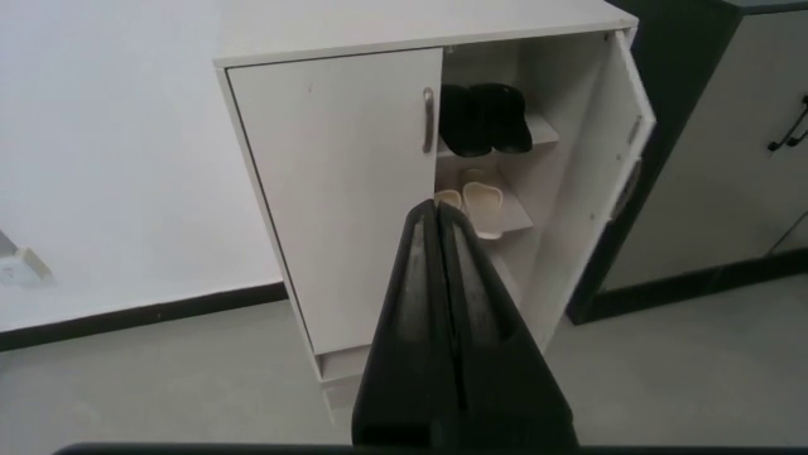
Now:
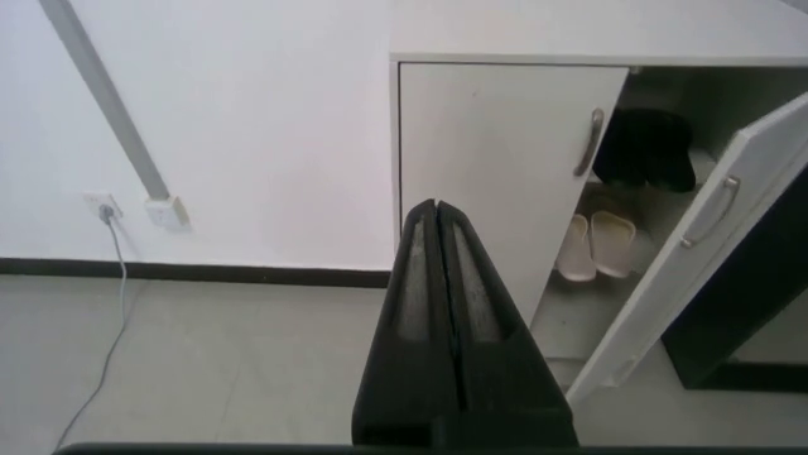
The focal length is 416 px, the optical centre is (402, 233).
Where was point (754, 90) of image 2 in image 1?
[561, 56]
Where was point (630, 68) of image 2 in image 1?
[444, 48]
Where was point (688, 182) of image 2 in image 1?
[527, 143]
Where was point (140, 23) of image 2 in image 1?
out of view
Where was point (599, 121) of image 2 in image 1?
[430, 99]
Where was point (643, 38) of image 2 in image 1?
[451, 20]
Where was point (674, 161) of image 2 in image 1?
[515, 126]
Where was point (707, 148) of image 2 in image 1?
[541, 112]
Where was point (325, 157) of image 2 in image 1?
[192, 177]
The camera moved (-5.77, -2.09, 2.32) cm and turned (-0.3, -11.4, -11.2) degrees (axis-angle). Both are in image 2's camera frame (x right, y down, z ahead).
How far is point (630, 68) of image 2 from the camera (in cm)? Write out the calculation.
Same point in image 1: (444, 48)
Lens distortion: small
Without the rotation = (444, 48) rotated by (0.3, 11.4, 11.2) degrees = (568, 57)
Parallax in x = 568 - 630 = -62 px
Pixels from centre = 568 - 402 = 166 px
Depth = (focal length * move right - pixels from centre * move ahead) / parallax = (416 * (-5.77) - 166 * 2.32) / (-62) = (-2400.32 - 385.12) / (-62) = -2785.44 / (-62) = 44.9 cm
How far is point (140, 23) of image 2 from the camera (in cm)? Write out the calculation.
Same point in image 1: out of view, so can't triangulate
Estimated depth: about 69.5 cm
